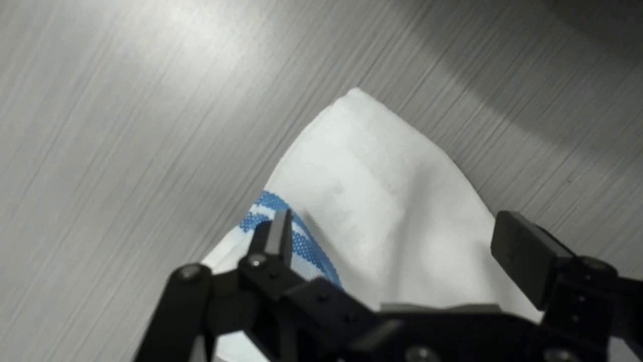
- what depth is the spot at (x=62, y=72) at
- ~7.9 inches
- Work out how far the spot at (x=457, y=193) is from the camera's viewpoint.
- ~6.9 inches
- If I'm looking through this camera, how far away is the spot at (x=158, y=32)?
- ~7.6 inches
